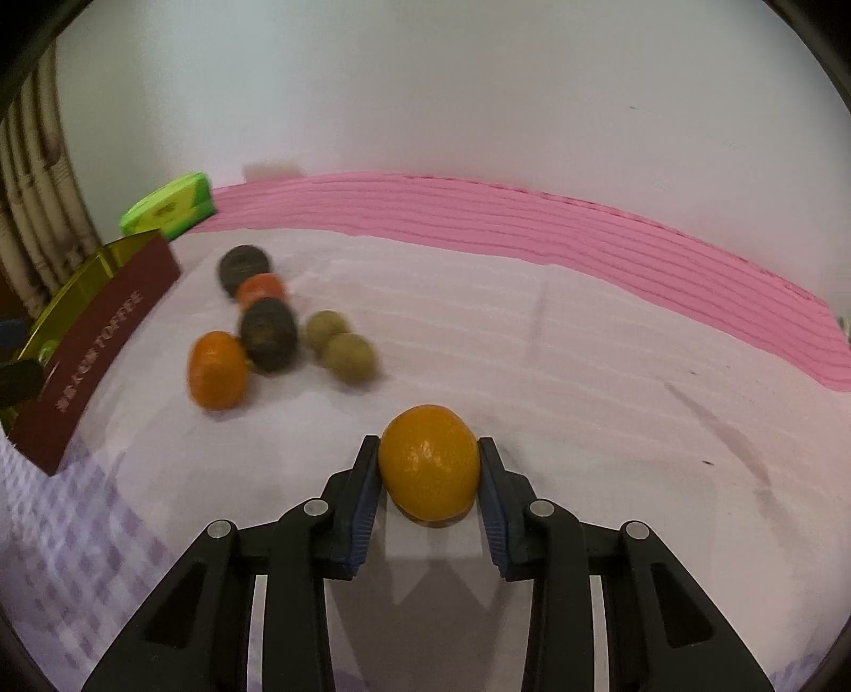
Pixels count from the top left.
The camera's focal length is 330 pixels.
<question>Jaw opening for the orange @ (426, 450)? Tell me briefly.</question>
<answer>3.4 centimetres, roughly.</answer>
<question>Let me know the depth of the orange @ (426, 450). Tell me briefly.</question>
<answer>About 10.0 centimetres from the camera.</answer>
